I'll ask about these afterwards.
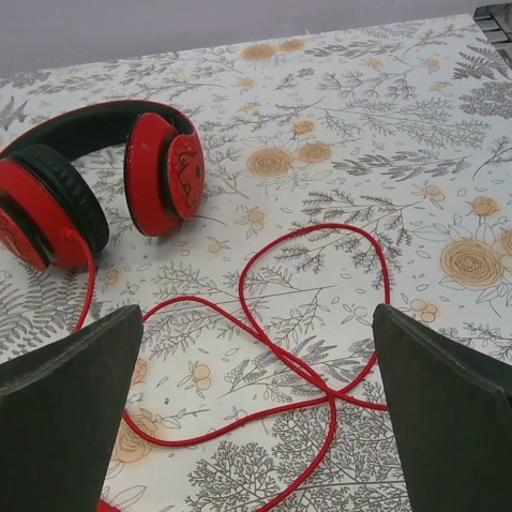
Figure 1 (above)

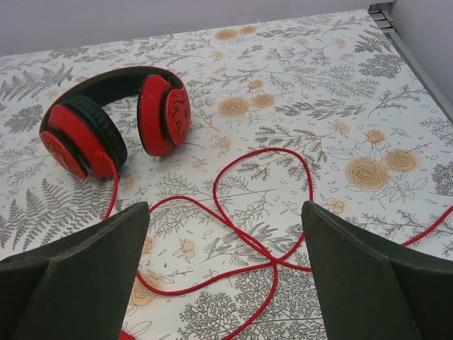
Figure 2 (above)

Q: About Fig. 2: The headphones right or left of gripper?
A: Left.
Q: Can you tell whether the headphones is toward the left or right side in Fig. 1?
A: Left.
